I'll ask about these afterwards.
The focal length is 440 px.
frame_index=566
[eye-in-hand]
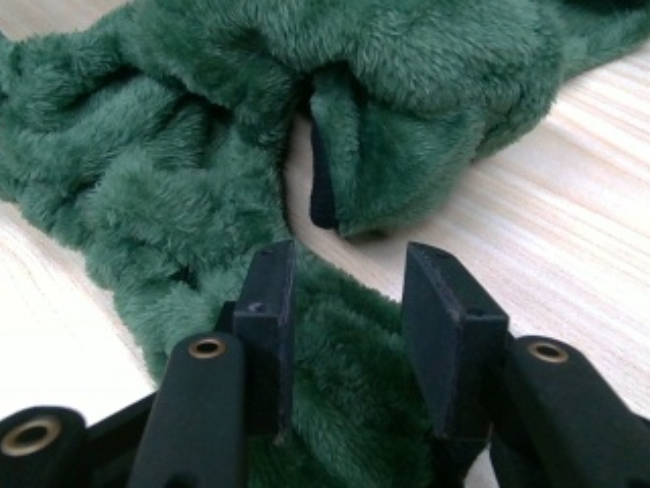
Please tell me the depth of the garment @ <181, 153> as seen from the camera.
5.4 inches

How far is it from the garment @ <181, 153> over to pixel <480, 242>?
3.9 inches

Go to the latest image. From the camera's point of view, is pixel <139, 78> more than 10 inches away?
no

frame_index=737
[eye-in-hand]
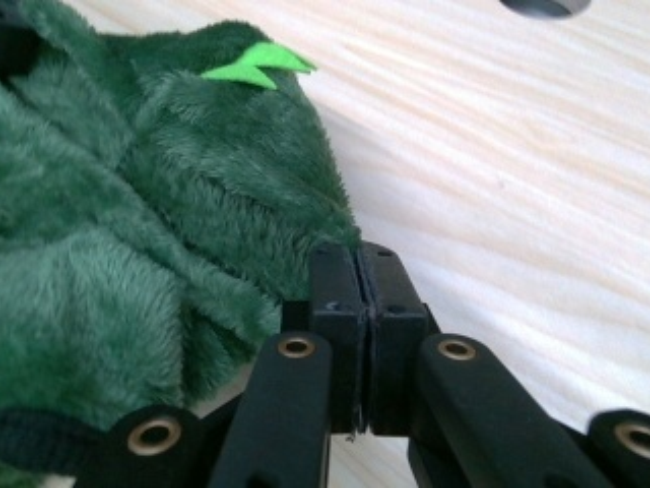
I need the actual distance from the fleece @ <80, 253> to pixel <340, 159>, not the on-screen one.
4.8 inches

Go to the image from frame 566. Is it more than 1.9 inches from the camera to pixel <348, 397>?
yes

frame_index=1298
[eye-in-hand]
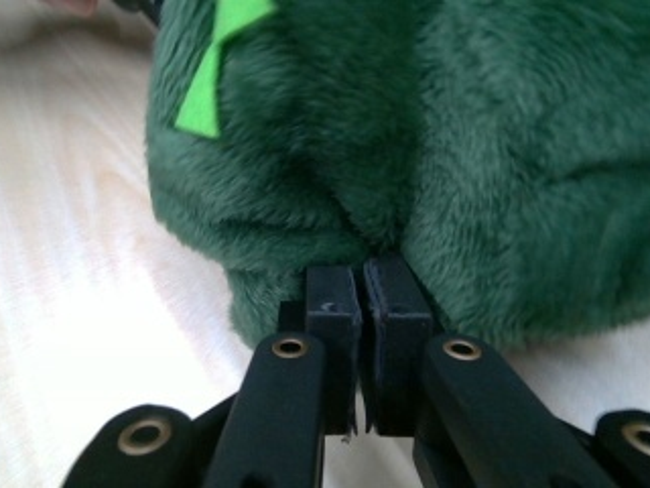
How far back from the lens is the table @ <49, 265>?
5.7 inches

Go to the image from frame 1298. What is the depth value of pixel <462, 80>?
3.1 inches

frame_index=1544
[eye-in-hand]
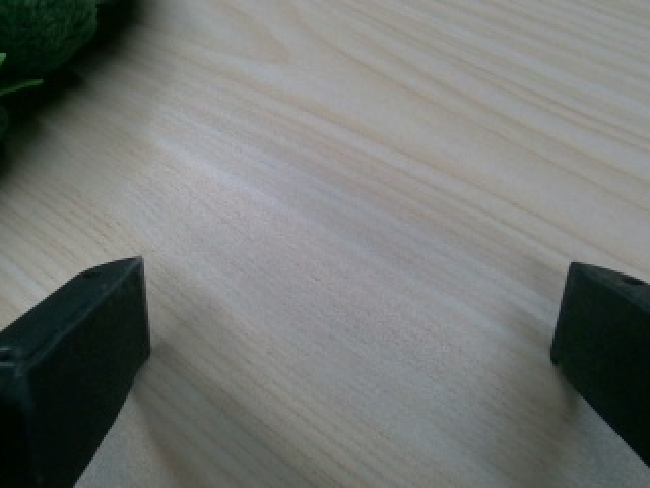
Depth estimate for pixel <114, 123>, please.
5.0 inches

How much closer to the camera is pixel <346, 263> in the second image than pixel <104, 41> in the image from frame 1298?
4.4 inches

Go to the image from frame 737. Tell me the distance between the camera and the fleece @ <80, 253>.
3.6 inches

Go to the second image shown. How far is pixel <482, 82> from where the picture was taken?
8.2 inches

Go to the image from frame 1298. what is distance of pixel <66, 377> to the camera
4.9 inches

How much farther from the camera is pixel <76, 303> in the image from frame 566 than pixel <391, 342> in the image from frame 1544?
1.5 inches

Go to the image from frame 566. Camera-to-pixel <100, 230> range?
4.9 inches

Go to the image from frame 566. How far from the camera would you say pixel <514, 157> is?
6.4 inches

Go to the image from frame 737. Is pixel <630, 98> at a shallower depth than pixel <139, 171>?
no

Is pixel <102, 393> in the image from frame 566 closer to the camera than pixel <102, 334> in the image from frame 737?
no

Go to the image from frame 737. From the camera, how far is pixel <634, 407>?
5.5 inches

